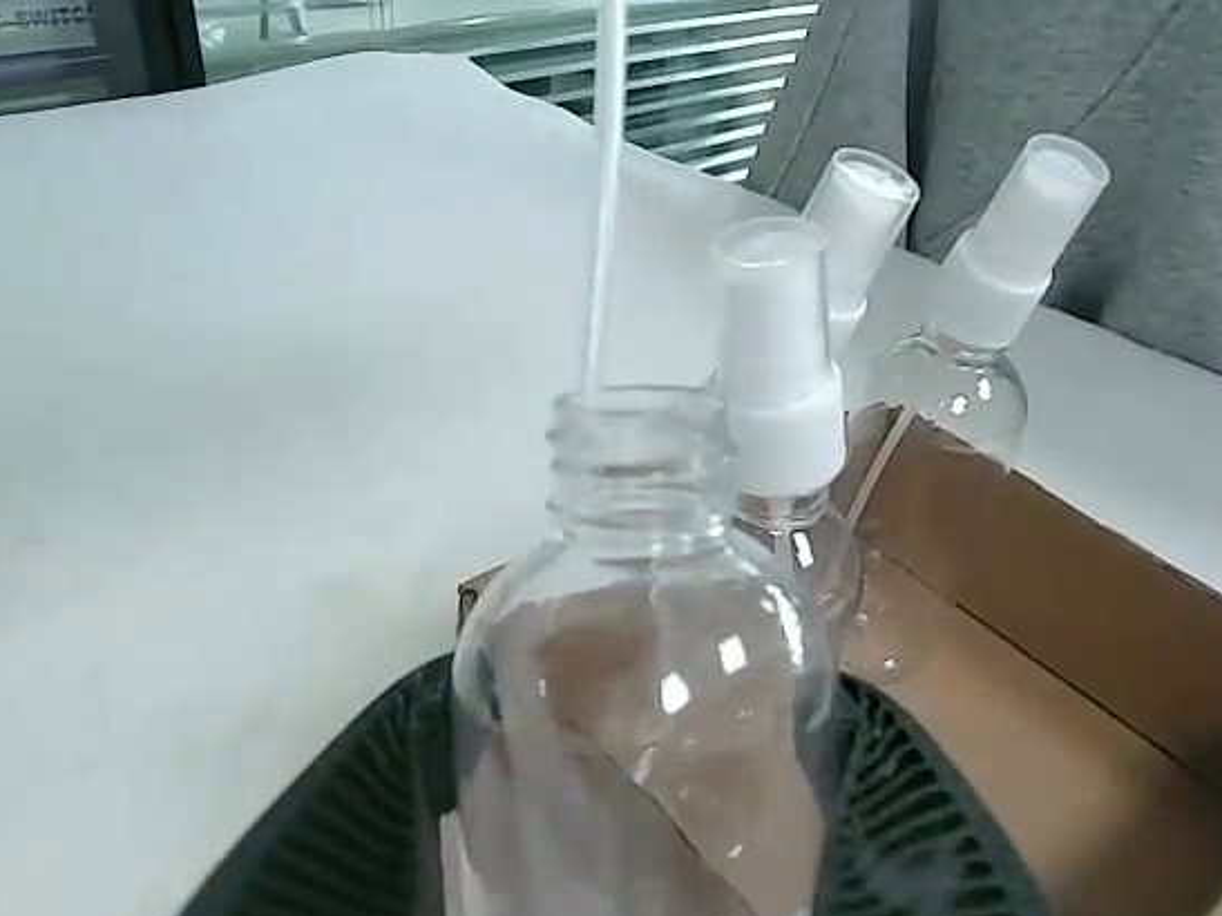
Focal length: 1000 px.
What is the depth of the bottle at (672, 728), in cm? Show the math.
True size ≈ 4.4 cm
Endpoints: (454, 730), (834, 728)
Apparent size = √((834 - 454)² + (730 - 728)²) = 380 px
Distance = focal length × true size / apparent size = 1000 × 4.4 / 380 = 11.6 cm
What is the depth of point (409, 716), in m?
0.117
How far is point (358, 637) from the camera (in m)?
0.281
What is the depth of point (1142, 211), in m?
0.461
